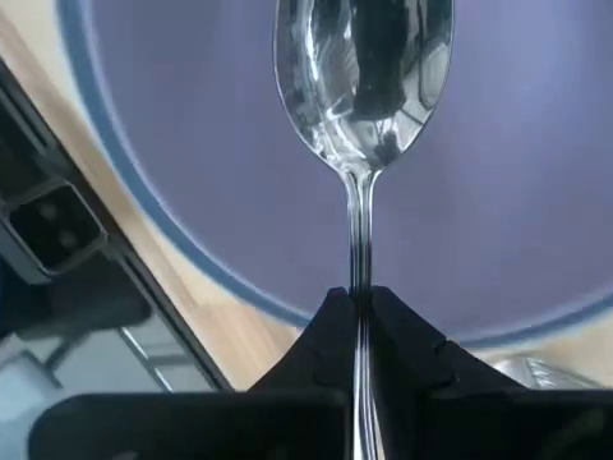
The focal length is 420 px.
Say whether the surface at (604,92) is located less than 10 inches from the camera that shot this.
Answer: Yes.
Say whether the metal spoon seen at (363,77) is located less than 8.8 inches from the camera that shot this.
Answer: Yes.
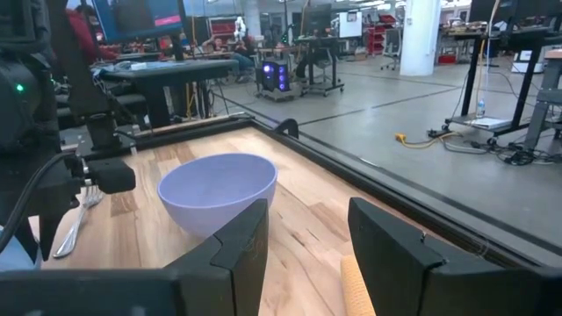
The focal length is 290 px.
Say whether the fork seen at (68,240) is located less than 7 inches from the camera that shot this.
Answer: No.
Say whether the surface at (299,222) is located less than 6.2 inches from the camera that shot this.
Answer: No.
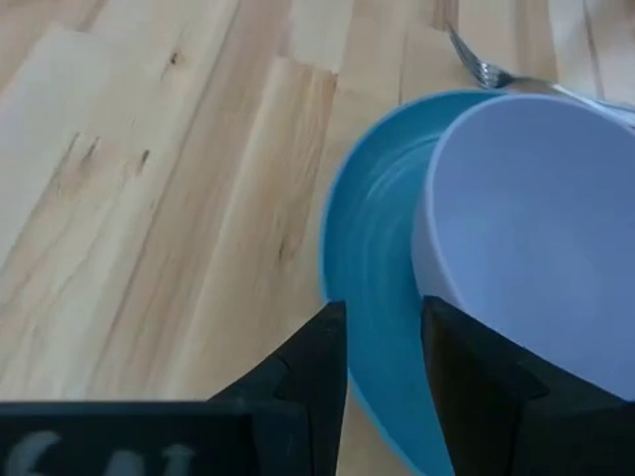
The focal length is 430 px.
Say whether the plate seen at (371,265) is located less than 4.4 inches from the camera that shot this.
Answer: No.
Say whether the surface at (450,78) is located less than 8 inches from the camera that shot this.
Answer: No.
